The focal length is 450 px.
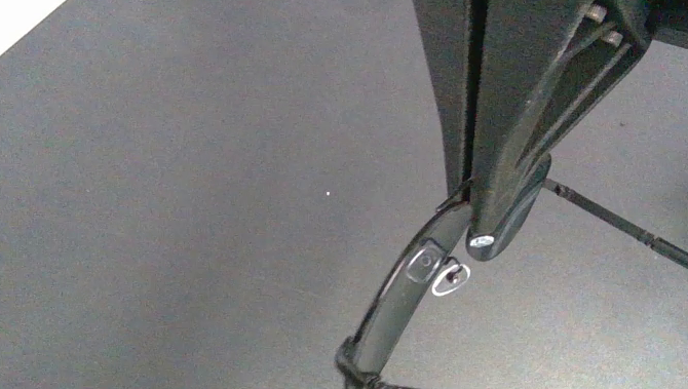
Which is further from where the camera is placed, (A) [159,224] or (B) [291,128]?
(B) [291,128]

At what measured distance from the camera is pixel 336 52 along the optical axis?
47.9cm

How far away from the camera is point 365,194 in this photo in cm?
37.9

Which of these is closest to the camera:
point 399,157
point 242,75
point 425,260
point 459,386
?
point 425,260

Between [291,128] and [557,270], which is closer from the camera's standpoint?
[557,270]

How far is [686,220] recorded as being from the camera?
366 millimetres

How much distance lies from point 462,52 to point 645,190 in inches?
14.52

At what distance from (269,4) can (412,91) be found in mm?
205

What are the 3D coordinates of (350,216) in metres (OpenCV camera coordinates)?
(0.006, 0.018, 0.368)

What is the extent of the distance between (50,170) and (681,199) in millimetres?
548

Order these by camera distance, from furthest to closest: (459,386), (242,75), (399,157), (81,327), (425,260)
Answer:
(242,75) → (399,157) → (81,327) → (459,386) → (425,260)

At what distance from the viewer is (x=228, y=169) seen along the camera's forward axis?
39.4 cm

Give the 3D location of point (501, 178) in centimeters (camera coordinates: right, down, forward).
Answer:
(4.4, -0.5, 12.3)

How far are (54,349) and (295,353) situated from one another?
0.164 m

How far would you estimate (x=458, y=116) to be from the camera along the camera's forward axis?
118mm

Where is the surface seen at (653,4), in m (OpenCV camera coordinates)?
(0.075, -0.046, 0.105)

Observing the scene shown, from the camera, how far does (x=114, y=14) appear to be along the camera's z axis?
510 mm

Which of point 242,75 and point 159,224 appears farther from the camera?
point 242,75

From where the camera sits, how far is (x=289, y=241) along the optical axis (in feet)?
1.162

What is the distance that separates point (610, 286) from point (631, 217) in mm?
74

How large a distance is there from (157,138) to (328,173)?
0.522 feet

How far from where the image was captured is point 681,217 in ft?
1.205

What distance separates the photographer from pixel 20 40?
19.11 inches
